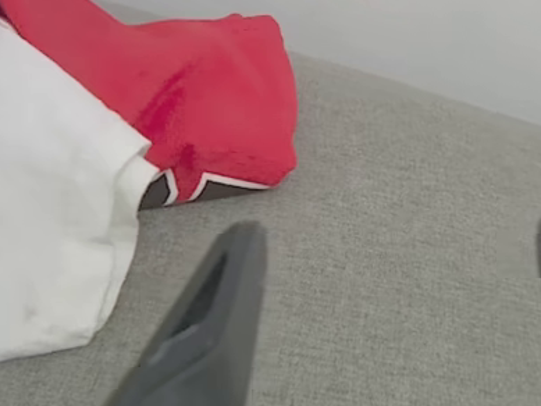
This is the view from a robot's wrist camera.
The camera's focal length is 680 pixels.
Input: Is pixel column 163, row 244 nearer than 0.7 metres to the camera or not? Write 1 for yes and 0 for no.
Output: 1
Input: Using depth, how far is pixel column 45, row 124 from pixel column 452, row 383? Roughly is fine.
Output: approximately 0.17 metres
Input: Between pixel column 118, row 72 and pixel column 423, row 376, how far is it? Roughly is fine.
Output: approximately 0.17 metres
